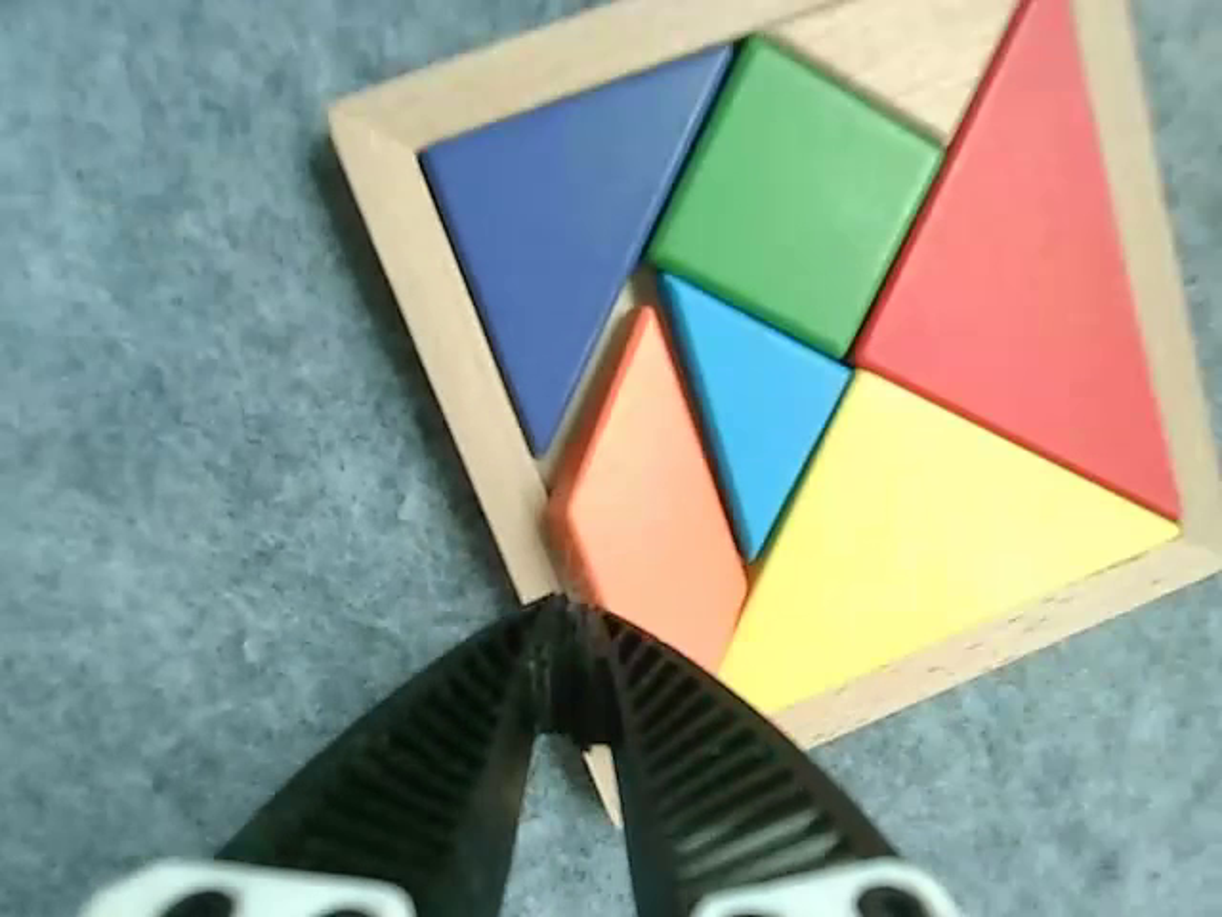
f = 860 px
[request] Before I pick it up, is the green square at pixel column 793, row 191 wider than 3.2in? (yes/no)
[reply] no
[request] What is the distance between the camera and the square wooden tray at pixel column 453, row 325, in inches? Reply in plain English.
[reply] Depth: 5.0in.
